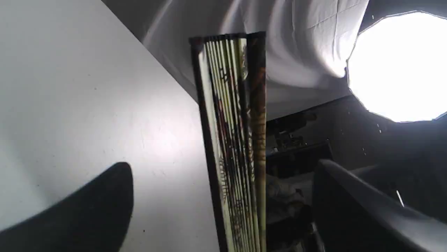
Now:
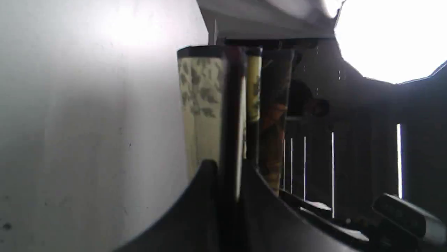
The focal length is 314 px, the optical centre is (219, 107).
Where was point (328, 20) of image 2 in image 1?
[340, 80]
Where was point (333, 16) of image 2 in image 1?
[342, 75]
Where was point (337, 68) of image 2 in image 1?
[373, 122]
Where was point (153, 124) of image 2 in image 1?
[168, 207]
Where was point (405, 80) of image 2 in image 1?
[439, 114]
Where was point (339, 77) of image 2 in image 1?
[380, 131]
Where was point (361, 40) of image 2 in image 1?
[379, 88]
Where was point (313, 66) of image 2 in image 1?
[348, 127]
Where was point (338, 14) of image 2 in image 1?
[346, 71]
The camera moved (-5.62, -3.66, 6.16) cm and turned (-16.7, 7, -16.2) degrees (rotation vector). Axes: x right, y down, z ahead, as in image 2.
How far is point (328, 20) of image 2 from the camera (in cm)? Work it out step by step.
Same point in image 1: (340, 80)
Lens distortion: small
Without the rotation = (340, 80) rotated by (16.7, -7, 16.2) degrees = (319, 18)
Parallax in x = 319 - 328 = -9 px, too small to triangulate
Depth ~ 267.7 cm
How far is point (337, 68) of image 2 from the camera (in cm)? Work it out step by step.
Same point in image 1: (373, 122)
Lens distortion: small
Without the rotation = (373, 122) rotated by (16.7, -7, 16.2) degrees = (332, 68)
Parallax in x = 332 - 337 = -5 px, too small to triangulate
Depth ~ 530.3 cm
